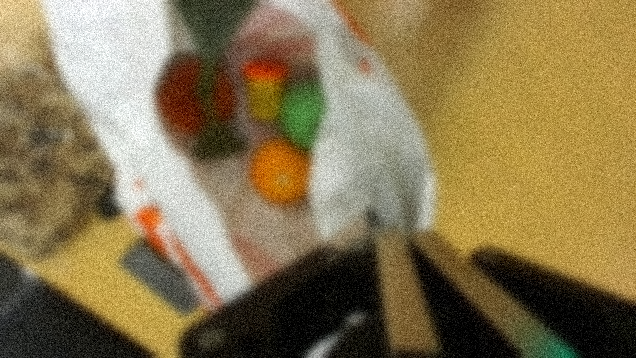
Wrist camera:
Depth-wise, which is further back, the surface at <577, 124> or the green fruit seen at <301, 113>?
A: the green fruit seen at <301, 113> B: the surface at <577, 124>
B: the surface at <577, 124>
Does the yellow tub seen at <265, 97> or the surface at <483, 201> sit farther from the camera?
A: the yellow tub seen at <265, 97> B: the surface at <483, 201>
B: the surface at <483, 201>
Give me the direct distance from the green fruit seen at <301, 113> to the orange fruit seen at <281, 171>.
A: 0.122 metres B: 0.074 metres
B: 0.074 metres
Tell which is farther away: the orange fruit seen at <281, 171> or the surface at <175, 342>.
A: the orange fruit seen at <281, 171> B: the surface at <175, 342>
B: the surface at <175, 342>
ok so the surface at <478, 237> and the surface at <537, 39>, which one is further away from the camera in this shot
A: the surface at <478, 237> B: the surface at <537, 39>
A: the surface at <478, 237>
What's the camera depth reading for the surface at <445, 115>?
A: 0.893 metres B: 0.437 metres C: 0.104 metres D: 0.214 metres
B: 0.437 metres
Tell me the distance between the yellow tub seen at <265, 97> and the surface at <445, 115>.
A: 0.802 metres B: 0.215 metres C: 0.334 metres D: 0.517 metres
B: 0.215 metres
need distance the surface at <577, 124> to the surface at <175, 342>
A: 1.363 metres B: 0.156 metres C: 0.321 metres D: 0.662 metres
D: 0.662 metres
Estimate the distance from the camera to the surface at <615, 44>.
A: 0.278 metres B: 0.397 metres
B: 0.397 metres
